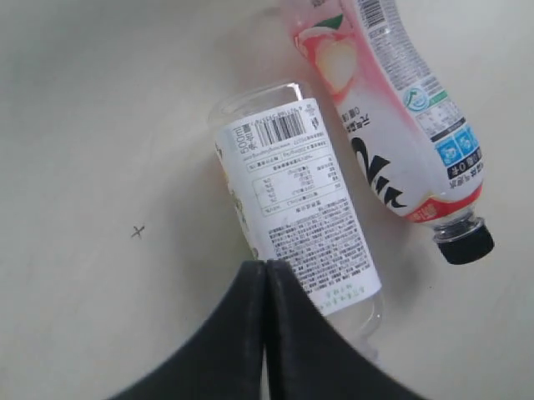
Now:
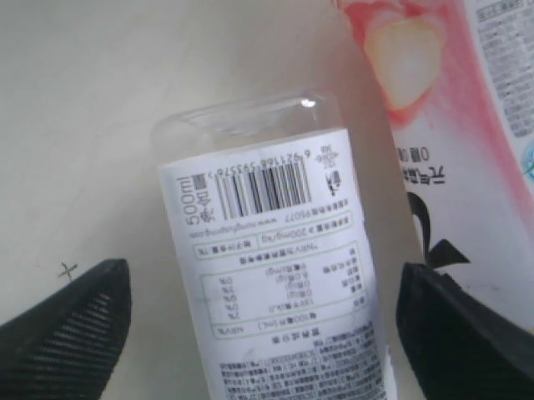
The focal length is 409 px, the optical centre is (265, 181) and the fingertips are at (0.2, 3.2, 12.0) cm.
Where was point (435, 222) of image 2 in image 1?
[369, 148]
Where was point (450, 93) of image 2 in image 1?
[363, 75]
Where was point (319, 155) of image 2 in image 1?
[306, 109]
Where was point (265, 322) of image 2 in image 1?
[291, 201]
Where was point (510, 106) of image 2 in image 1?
[392, 76]
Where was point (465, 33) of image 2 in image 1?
[365, 44]
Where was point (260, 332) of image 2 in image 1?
[289, 206]
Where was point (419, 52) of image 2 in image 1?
[345, 58]
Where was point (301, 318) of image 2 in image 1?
[310, 196]
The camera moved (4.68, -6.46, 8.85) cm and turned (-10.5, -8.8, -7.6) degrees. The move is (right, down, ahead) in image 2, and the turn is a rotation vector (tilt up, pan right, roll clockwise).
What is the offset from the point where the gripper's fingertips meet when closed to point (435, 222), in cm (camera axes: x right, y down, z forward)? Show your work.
Same point in image 1: (369, 148)
Lens distortion: small
With the camera's turn undone = (369, 148) rotated by (10.5, 8.8, 7.6) degrees = (453, 87)
Parallax in y = 87 - 222 = -135 px
Pixels from centre = 87 - 181 = -94 px
Depth = (focal length · move down - pixels from centre · move ahead) / parallax = (409 · (-6.46) - (-94) · 8.85) / (-135) = (-2642.14 - (-831.9)) / (-135) = -1810.24 / (-135) = 13.4 cm
Right of the camera = (x - centre x) · depth / focal length = (435 - 265) · 13.4 / 409 = 5.6 cm
Down from the camera = (y - centre y) · depth / focal length = (222 - 181) · 13.4 / 409 = 1.3 cm
From the fingertips = (right, down, depth) - fingertips = (5.6, 1.3, 13.4) - (0.2, 3.2, 12.0) = (5.4, -1.9, 1.4) cm
Between the fingers? no
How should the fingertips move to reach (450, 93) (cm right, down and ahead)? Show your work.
Same point in image 1: (363, 75)
Lens distortion: small
With the camera's turn undone = (363, 75) rotated by (10.5, 8.8, 7.6) degrees = (462, 2)
Parallax in y = 2 - 93 = -91 px
Pixels from centre = 2 - 181 = -179 px
Depth = (focal length · move down - pixels from centre · move ahead) / parallax = (409 · (-6.46) - (-179) · 8.85) / (-91) = (-2642.14 - (-1584.15)) / (-91) = -1057.99 / (-91) = 11.6 cm
Right of the camera = (x - centre x) · depth / focal length = (450 - 265) · 11.6 / 409 = 5.2 cm
Down from the camera = (y - centre y) · depth / focal length = (93 - 181) · 11.6 / 409 = -2.5 cm
From the fingertips = (right, down, depth) - fingertips = (5.2, -2.5, 11.6) - (0.2, 3.2, 12.0) = (5.0, -5.7, -0.4) cm
Between the fingers? no
